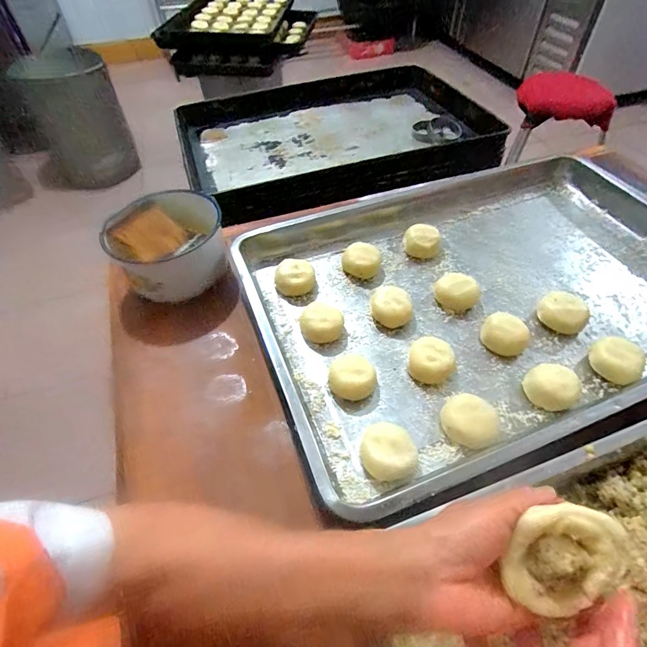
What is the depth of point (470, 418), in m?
0.380
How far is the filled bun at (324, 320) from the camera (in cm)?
49.0
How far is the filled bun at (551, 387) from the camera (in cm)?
42.3
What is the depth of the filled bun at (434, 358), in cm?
44.6
